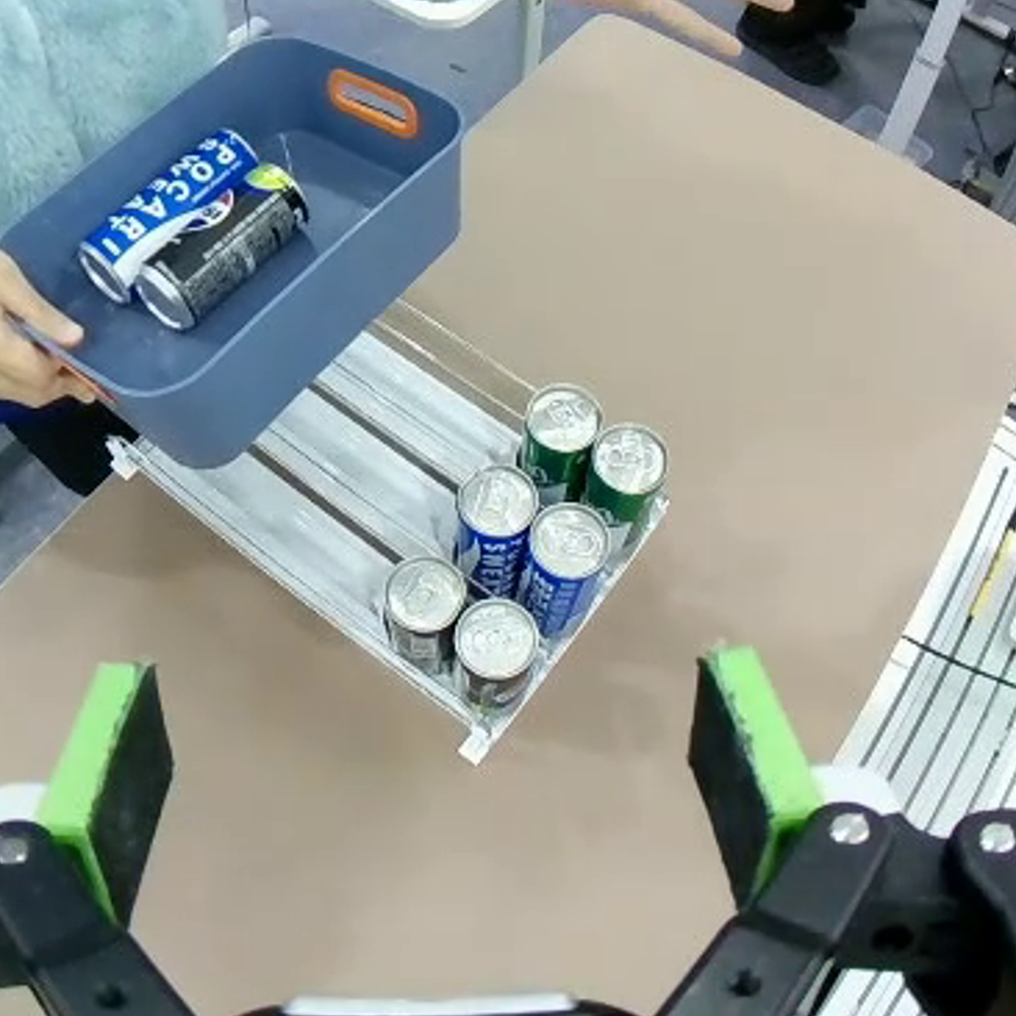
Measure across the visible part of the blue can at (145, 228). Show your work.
Real span ≈ 14.6 cm
Edges: (94, 284), (234, 133)
Apparent span = √((234 - 94)² + (284 - 133)²) = 206 px
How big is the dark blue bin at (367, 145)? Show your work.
Real span ≈ 29.0 cm
Edges: (90, 377), (390, 76)
Apparent span = √((390 - 90)² + (377 - 76)²) = 425 px
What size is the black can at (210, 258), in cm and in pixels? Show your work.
Real span ≈ 12.8 cm
Edges: (150, 311), (295, 185)
Apparent span = √((295 - 150)² + (311 - 185)²) = 192 px
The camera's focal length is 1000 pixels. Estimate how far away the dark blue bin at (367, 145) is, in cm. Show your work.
Depth = focal length · real span / apparent span = 1000 · 29.0 / 425 = 68.2 cm
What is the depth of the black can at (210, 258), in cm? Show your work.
Depth = focal length · real span / apparent span = 1000 · 12.8 / 192 = 66.7 cm
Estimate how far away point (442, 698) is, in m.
0.694
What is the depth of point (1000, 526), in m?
0.919
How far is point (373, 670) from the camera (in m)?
0.716
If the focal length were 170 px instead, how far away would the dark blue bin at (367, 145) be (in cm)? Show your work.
Depth = focal length · real span / apparent span = 170 · 29.0 / 425 = 11.6 cm
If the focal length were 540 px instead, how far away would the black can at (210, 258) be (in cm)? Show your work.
Depth = focal length · real span / apparent span = 540 · 12.8 / 192 = 36.0 cm
